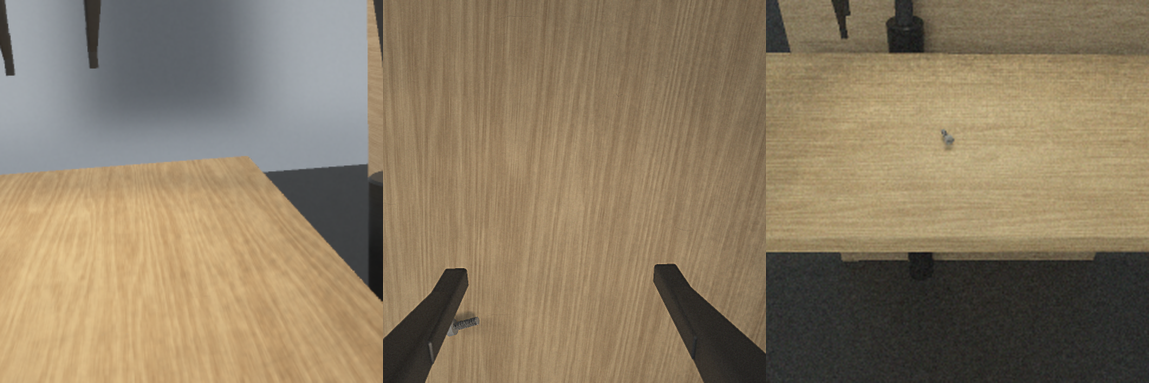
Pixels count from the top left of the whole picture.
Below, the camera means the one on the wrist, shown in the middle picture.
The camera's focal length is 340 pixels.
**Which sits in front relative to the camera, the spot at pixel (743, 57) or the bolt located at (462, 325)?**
The spot at pixel (743, 57) is in front.

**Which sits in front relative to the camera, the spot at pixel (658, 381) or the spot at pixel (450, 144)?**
The spot at pixel (450, 144) is in front.

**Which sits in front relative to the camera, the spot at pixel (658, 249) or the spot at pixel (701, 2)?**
The spot at pixel (701, 2) is in front.

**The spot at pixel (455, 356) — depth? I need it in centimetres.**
Its depth is about 34.4 cm.

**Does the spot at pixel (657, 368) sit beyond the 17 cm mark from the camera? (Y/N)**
Y

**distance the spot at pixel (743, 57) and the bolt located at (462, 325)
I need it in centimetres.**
approx 34.2 cm

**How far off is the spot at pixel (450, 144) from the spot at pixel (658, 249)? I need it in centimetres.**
roughly 21.0 cm

